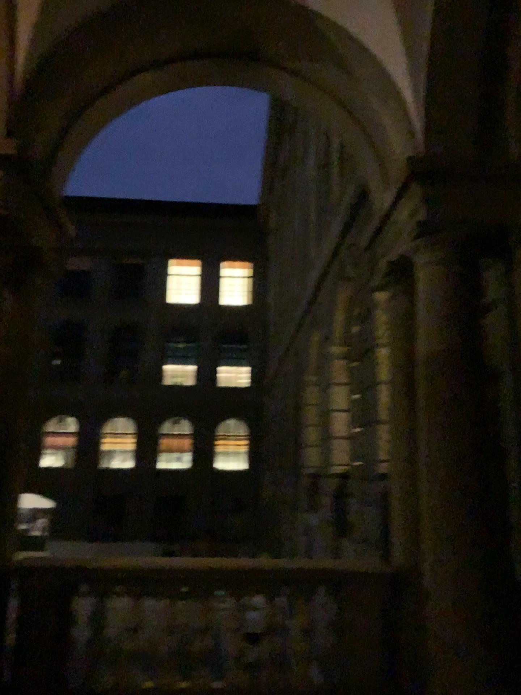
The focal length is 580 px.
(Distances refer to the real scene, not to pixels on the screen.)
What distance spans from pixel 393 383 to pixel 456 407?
2.66 ft

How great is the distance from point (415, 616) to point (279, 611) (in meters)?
0.88

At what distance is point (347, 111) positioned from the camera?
15.1 ft

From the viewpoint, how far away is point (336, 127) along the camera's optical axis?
4883 mm

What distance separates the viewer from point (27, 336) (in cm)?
423

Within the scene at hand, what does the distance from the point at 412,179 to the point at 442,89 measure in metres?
0.59

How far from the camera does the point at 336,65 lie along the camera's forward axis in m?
4.22

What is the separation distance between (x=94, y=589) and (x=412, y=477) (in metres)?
2.19

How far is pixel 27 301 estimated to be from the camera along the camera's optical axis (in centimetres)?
422

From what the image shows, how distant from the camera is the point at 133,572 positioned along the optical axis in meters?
3.79

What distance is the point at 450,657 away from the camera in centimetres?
310

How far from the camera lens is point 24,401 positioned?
13.7 feet

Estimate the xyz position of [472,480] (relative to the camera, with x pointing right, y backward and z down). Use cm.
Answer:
(122, -332, 80)

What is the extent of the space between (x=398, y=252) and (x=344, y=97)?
4.64 feet

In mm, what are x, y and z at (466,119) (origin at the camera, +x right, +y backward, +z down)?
(1351, -3787, -1437)

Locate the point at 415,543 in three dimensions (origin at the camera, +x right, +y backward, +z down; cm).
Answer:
(101, -377, 131)

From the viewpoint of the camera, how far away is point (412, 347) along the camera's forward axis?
363cm

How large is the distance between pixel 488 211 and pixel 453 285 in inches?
21.9
